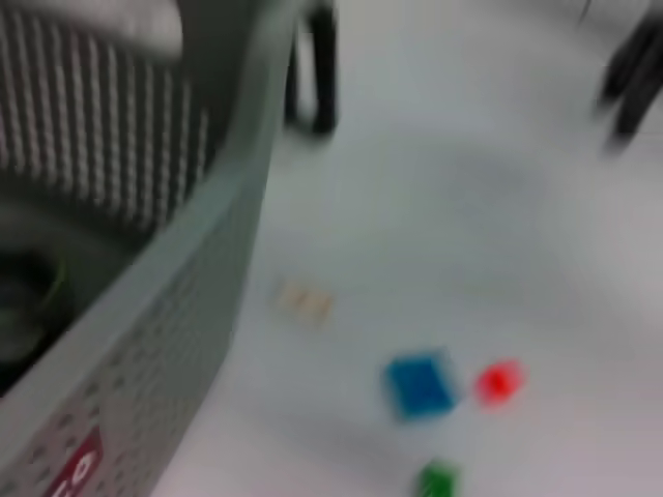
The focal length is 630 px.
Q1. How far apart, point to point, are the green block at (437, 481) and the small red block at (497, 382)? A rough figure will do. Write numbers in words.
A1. Eight centimetres.

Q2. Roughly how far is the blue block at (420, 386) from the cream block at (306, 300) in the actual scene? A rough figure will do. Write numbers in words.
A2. Nine centimetres.

